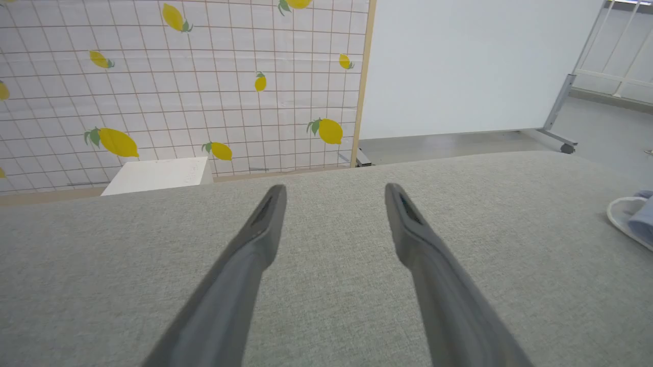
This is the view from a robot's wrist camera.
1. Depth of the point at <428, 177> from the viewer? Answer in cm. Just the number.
29.4
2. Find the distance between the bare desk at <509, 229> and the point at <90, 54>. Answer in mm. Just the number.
777
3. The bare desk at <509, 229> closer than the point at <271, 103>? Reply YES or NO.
YES
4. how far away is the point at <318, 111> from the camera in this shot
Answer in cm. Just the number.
70.3
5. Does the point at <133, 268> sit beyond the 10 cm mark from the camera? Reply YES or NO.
YES
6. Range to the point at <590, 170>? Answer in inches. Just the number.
14.4
